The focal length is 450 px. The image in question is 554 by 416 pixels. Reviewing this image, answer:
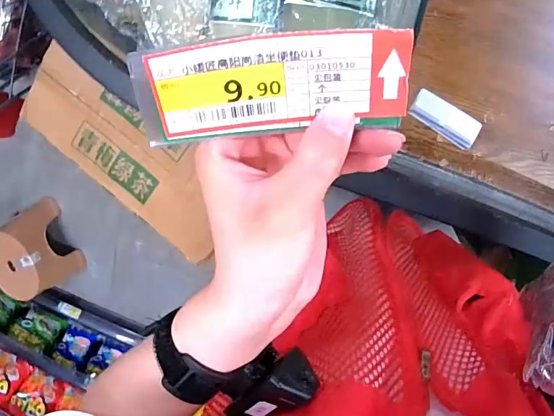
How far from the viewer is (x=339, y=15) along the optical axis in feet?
1.649

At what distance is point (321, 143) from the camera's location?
0.533ft

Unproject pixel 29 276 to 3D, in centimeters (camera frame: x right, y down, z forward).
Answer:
(-81.7, 22.9, 131.1)

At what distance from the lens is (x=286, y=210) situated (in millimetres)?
168

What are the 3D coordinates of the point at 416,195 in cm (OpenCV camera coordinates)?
(14.5, -1.3, 44.7)

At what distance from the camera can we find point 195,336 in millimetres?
227

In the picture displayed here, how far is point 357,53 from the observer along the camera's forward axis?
151 mm

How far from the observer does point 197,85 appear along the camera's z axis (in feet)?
0.508

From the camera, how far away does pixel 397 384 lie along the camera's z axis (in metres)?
0.292

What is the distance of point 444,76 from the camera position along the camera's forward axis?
21.46 inches

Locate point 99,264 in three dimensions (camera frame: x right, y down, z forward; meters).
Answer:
(-0.663, 0.212, 1.578)

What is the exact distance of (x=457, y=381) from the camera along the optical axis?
298 millimetres
